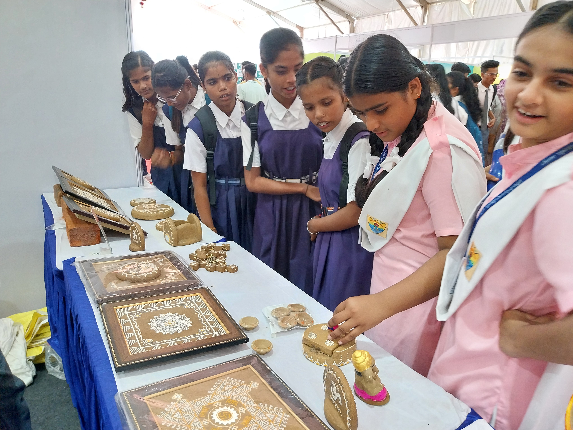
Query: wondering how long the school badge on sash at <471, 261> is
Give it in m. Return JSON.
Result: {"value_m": 0.08}
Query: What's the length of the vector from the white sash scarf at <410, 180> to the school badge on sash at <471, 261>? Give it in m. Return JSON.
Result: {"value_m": 0.29}
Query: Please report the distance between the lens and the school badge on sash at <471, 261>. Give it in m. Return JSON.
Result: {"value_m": 1.11}
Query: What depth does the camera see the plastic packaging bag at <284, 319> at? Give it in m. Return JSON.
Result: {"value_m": 1.35}
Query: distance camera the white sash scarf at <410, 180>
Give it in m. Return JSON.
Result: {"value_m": 1.32}
